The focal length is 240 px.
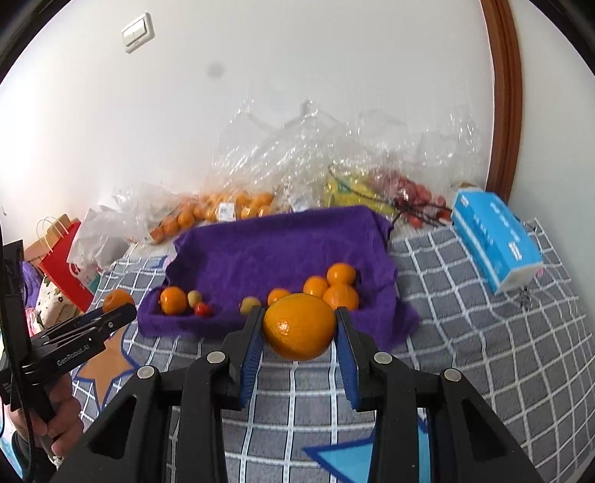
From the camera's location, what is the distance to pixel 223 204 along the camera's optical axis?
479 millimetres

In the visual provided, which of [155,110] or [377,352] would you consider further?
[155,110]

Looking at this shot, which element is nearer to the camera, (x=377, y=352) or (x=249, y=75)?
(x=377, y=352)

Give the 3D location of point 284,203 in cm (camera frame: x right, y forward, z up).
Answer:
(-2.3, 42.8, 6.9)

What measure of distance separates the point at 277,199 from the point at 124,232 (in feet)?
1.036

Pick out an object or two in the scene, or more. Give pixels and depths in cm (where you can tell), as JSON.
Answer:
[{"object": "grey checked bedspread", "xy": [487, 337], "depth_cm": 17.8}, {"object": "red paper bag", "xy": [64, 268]}, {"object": "towel", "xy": [279, 249], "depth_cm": 38.4}, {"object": "yellowish fruit", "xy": [249, 303]}, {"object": "blue tissue box", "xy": [495, 241], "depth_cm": 22.4}, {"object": "small green fruit", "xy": [195, 297], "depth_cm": 31.3}]

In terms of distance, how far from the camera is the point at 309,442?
16.3cm

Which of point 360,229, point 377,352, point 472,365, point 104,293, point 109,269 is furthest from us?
point 109,269

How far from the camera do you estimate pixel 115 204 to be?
379 mm

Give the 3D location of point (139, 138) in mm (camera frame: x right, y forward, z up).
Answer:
(-397, 461, 266)

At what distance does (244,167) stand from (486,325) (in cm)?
47.8

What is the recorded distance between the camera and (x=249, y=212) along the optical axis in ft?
1.464

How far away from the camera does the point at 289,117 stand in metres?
0.435

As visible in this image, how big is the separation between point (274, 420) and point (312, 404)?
0.138 ft

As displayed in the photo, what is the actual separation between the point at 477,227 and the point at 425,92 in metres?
0.307

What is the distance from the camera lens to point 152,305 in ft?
0.962

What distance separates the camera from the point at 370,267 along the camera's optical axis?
298 mm

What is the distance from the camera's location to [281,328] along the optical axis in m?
0.100
